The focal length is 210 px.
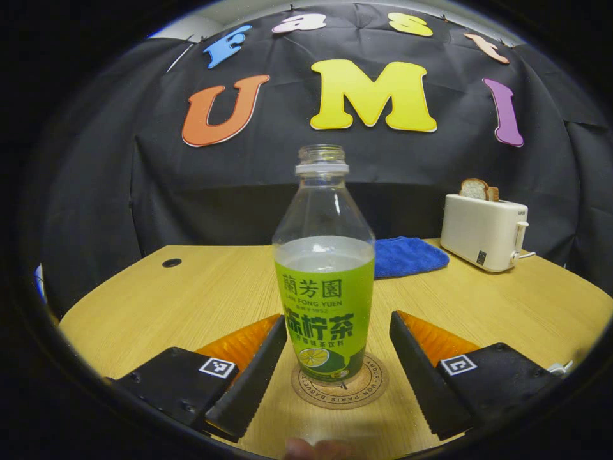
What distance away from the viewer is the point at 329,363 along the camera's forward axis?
11.1 centimetres

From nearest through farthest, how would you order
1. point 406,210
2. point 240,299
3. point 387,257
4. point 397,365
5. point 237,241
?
point 397,365
point 240,299
point 387,257
point 406,210
point 237,241

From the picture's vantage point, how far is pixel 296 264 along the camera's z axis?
0.331 feet

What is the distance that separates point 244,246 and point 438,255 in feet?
1.51

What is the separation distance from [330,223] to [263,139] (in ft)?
1.45

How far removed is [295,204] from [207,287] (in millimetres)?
282

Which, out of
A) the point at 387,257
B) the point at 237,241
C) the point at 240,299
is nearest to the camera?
the point at 240,299

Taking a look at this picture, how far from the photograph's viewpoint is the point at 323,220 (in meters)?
0.10

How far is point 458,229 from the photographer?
0.34 meters

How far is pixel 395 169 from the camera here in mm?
409

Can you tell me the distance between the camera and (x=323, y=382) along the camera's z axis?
0.12 m

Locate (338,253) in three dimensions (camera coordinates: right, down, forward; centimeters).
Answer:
(1.6, 1.3, 9.9)

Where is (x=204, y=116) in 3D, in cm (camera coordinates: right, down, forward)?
(-32.2, -38.1, 46.8)

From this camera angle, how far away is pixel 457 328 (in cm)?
15.9

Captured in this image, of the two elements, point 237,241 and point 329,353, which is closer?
point 329,353

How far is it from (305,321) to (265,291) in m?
0.21

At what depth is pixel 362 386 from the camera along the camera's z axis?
0.11 m

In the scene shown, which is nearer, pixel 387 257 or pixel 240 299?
pixel 240 299

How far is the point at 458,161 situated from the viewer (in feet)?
1.28

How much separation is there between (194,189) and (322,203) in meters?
0.53

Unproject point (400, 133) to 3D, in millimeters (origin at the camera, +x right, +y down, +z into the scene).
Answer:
(208, -258, 390)

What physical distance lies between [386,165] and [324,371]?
441 mm

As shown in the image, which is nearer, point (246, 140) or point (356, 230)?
point (356, 230)
